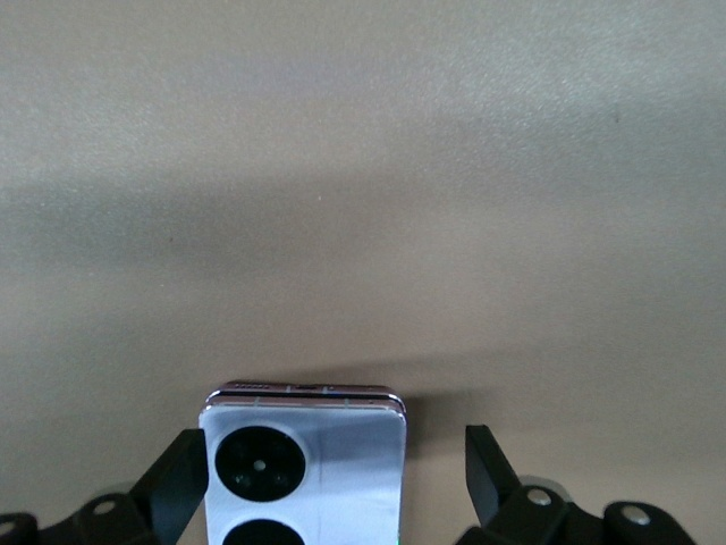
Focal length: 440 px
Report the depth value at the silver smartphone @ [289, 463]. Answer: 0.150 meters
